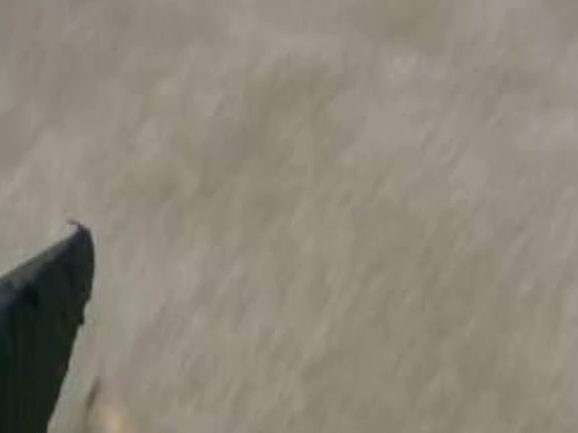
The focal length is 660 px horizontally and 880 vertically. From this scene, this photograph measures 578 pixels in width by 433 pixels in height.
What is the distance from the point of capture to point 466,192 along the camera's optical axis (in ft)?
1.68

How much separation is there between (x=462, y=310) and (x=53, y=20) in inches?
18.75

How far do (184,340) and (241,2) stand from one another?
0.36 m

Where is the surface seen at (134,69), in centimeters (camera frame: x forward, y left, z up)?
(62.5, 14.5, 10.3)

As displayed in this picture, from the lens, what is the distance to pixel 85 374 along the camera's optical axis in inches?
16.22

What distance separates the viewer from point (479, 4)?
690mm

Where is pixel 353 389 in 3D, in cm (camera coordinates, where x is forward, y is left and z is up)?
(40.5, -4.0, -8.1)

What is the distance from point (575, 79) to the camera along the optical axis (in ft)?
1.98

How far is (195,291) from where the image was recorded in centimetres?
45.8

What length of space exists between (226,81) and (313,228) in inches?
6.70

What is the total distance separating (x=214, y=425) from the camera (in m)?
0.39

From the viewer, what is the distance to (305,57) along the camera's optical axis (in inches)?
24.94

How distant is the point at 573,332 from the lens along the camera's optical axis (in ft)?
1.41

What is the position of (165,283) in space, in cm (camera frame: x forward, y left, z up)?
(46.2, 8.7, -3.5)

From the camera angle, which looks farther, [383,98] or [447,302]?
[383,98]

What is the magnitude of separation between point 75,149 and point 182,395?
225 mm

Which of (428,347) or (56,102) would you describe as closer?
(428,347)

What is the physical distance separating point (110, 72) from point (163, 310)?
243 mm

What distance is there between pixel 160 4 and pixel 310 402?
423mm

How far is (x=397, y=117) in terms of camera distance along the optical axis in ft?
1.88
